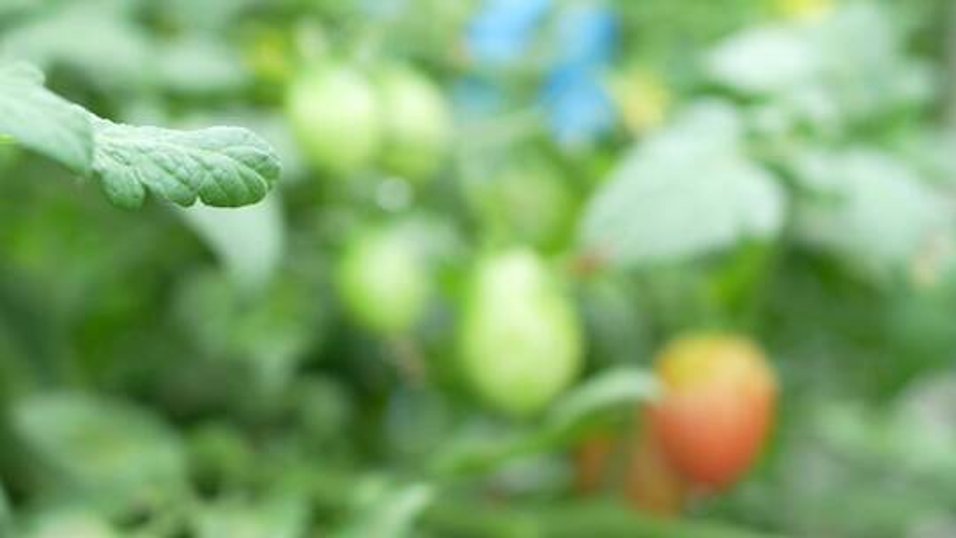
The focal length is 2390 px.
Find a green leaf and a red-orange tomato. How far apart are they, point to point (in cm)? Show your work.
Green leaf: at (684, 195), depth ~ 76.6 cm
Red-orange tomato: at (712, 407), depth ~ 81.9 cm
Difference across the image ~ 7.3 cm
Depth difference = 81.9 - 76.6 = 5.3 cm
Distance = sqrt(difference across the image**2 + depth difference**2) = sqrt(7.3**2 + 5.3**2) = 9.0 cm
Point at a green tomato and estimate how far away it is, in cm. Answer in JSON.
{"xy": [519, 333], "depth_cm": 75.0}
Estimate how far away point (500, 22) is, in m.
0.92
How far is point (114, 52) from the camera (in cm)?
72.7
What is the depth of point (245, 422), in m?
0.85
